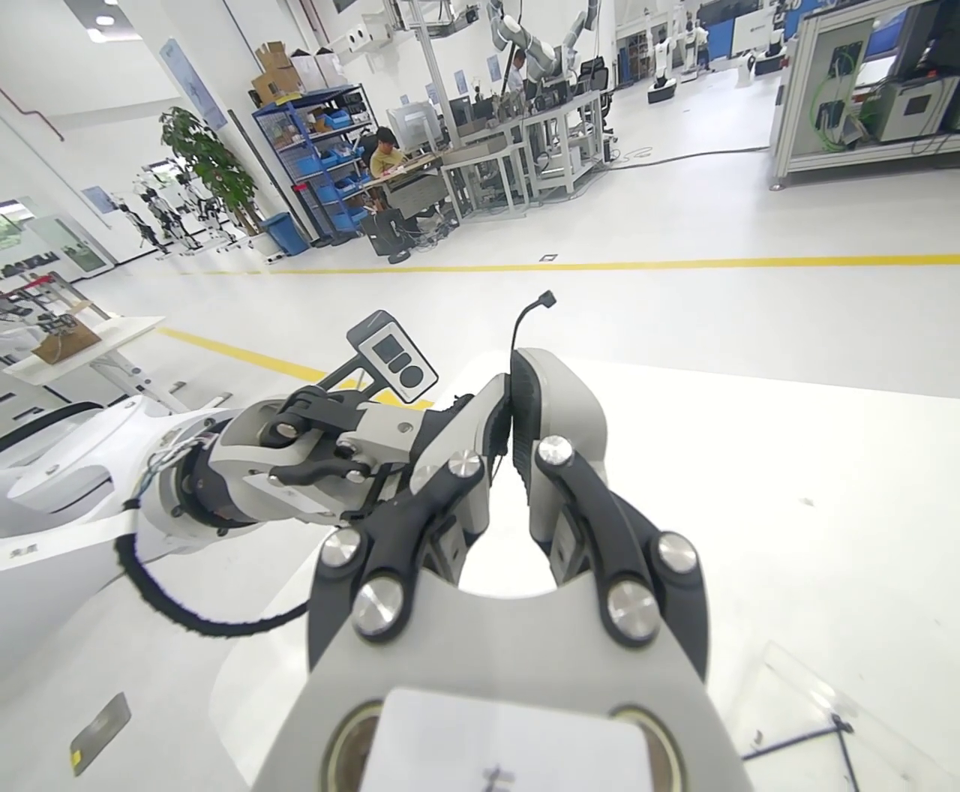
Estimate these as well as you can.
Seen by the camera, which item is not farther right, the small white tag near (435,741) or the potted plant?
the potted plant
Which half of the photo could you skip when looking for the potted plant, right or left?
right
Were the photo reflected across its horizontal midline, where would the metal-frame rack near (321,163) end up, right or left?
left
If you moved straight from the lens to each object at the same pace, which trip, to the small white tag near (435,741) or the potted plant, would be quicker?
the small white tag
